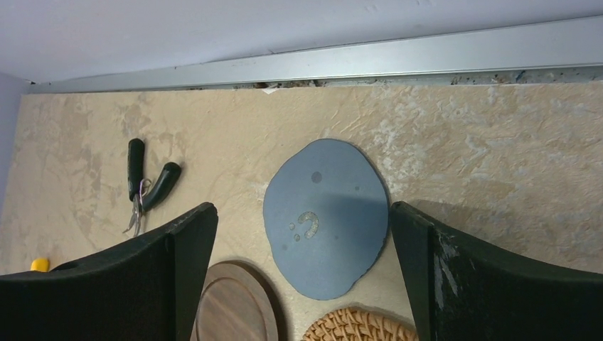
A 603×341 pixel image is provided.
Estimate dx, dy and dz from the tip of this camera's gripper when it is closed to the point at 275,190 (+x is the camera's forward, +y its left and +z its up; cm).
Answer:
(4.9, 1.9, 0.6)

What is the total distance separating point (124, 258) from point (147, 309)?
0.65 inches

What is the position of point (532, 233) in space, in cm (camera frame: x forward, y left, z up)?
(12.0, -8.9, -2.3)

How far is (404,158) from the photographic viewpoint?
0.15 m

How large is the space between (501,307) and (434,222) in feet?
0.16

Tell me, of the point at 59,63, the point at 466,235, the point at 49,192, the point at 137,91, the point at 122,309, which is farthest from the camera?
the point at 49,192

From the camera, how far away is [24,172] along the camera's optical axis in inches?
21.80

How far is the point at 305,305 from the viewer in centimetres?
17.9

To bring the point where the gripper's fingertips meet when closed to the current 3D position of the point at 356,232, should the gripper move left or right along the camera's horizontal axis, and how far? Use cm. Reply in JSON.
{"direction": "right", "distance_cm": 2.8}

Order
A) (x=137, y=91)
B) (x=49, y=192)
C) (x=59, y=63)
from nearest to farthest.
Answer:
(x=137, y=91) → (x=59, y=63) → (x=49, y=192)

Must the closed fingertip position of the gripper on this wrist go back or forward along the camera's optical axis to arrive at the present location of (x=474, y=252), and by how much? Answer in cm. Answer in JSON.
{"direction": "back", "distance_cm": 6.5}

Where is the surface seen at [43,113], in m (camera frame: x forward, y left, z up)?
(0.516, 0.446, 0.106)

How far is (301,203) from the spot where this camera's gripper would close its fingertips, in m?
0.04

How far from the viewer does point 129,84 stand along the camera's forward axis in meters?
0.37

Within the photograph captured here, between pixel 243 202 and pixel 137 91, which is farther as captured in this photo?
pixel 137 91

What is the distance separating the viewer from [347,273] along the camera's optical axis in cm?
16.4

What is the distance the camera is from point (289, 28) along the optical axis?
0.20 meters

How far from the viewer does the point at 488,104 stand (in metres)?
0.13

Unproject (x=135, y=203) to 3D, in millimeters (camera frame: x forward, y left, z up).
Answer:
(288, 161, -26)

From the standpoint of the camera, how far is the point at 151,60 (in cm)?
31.6

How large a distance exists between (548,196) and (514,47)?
2.75 inches

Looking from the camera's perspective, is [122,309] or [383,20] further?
[383,20]

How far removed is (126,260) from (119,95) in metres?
0.34

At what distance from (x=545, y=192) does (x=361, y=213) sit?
7.9 cm

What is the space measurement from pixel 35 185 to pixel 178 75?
1.298ft

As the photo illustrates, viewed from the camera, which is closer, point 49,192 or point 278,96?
point 278,96

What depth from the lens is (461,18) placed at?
0.494 ft
